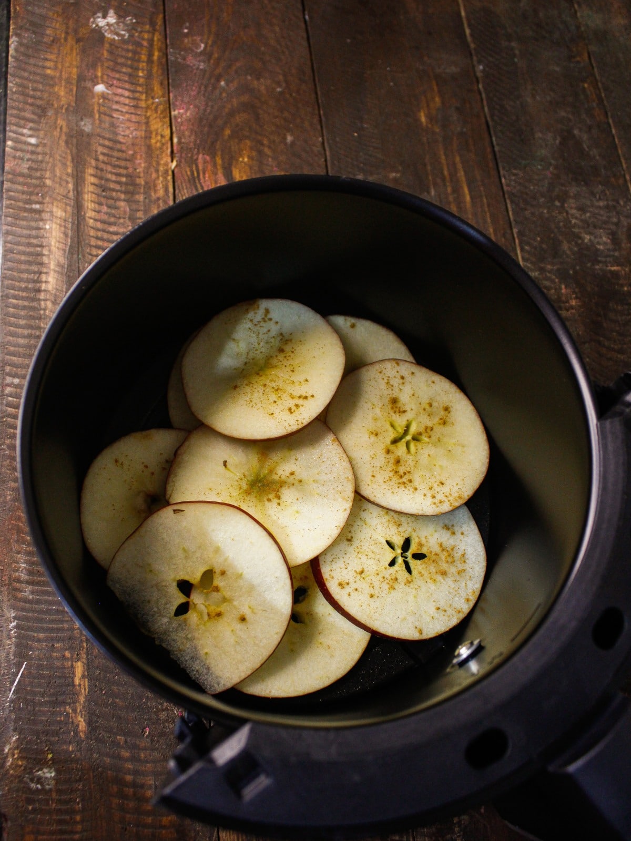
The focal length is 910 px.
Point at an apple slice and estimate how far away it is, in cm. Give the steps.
Pixel: (206, 590)
Edge pixels: (147, 519), (263, 660)
Apparent span = √((263 − 147)² + (660 − 519)²) = 183 px
Real span ≈ 7.0 cm
Distance = focal length × real span / apparent span = 910 × 7.0 / 183 = 34.8 cm
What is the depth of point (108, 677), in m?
0.375
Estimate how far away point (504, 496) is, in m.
0.394
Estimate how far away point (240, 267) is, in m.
0.387
